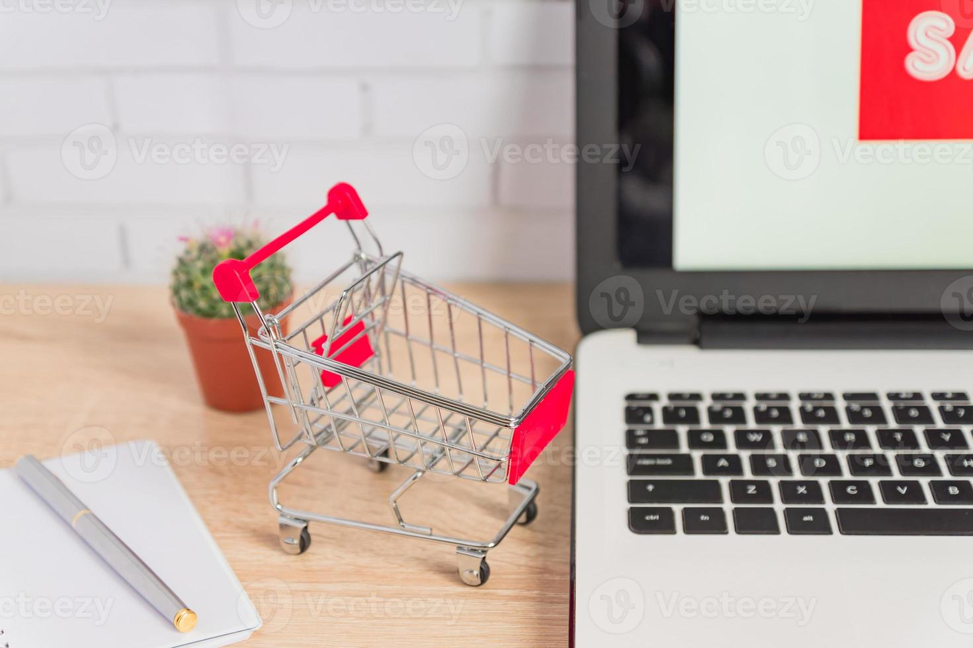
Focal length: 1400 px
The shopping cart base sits 53.4 cm from the camera.
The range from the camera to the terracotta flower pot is 63.8 cm.
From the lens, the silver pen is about 54.0 cm away.
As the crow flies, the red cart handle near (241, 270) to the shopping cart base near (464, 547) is 13.5 cm.
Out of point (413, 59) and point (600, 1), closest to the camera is point (600, 1).
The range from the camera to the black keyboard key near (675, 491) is 53.7 cm.
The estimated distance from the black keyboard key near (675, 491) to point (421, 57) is 30.7 cm.
